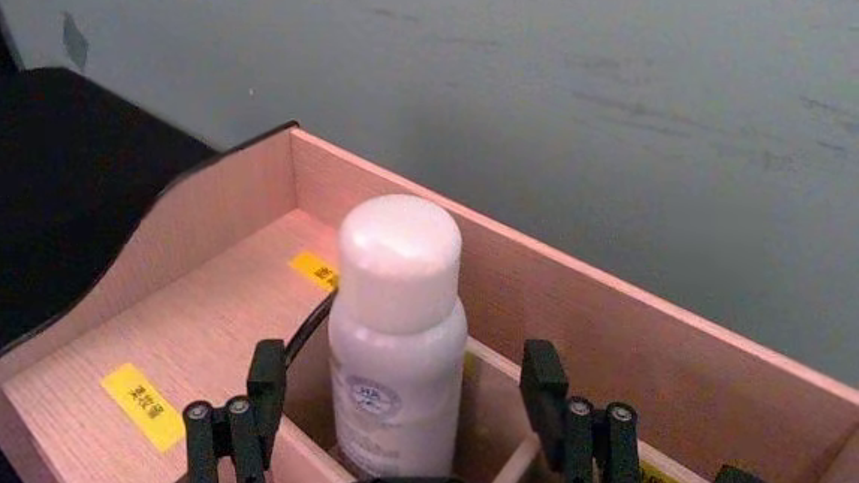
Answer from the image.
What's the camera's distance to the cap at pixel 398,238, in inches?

That's 6.3 inches.

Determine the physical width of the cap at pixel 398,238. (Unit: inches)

That'd be about 1.3 inches.

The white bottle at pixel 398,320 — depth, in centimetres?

The white bottle at pixel 398,320 sits about 16.3 centimetres away.

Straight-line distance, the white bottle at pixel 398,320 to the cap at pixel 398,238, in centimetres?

They're about 2.4 centimetres apart.

